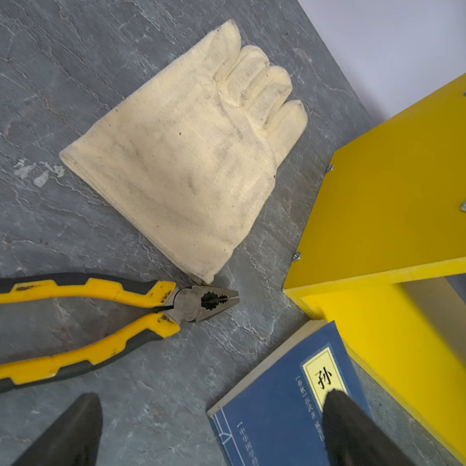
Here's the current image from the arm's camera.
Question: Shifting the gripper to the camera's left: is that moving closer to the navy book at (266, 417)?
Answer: no

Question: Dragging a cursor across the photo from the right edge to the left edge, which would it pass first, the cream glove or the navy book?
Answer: the navy book

